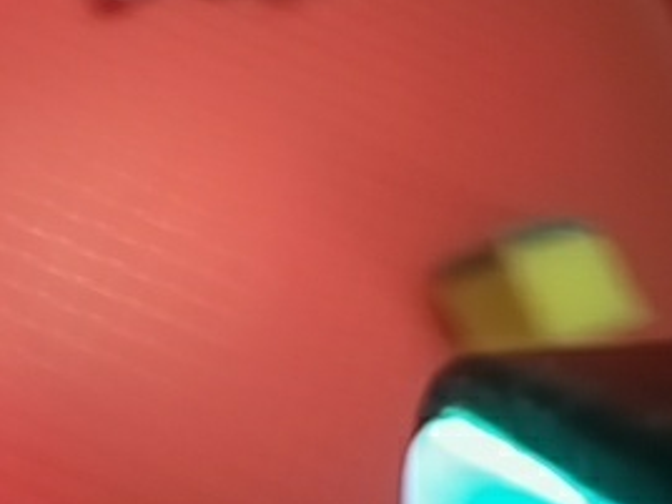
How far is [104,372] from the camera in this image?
231mm

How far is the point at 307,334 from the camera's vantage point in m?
0.256

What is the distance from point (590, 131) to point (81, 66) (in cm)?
17.5

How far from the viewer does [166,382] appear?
23.8 cm

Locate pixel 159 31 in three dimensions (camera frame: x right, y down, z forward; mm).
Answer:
(-53, -69, 253)

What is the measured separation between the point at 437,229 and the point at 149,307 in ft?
0.316

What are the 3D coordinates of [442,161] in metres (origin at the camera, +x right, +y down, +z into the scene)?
(0.035, -0.029, 0.283)

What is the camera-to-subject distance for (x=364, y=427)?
0.848 feet

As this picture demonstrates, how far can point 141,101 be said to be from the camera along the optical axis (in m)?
0.247

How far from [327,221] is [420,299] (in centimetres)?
3.7

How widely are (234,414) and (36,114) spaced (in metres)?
0.106

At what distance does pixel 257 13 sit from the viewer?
0.267 metres

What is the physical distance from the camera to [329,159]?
268mm

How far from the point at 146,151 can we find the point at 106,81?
0.083ft

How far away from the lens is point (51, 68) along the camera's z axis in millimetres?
238

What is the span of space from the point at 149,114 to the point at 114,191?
0.027m

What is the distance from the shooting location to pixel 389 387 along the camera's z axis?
264 millimetres

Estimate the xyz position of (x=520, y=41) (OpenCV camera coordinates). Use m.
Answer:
(0.064, -0.073, 0.302)
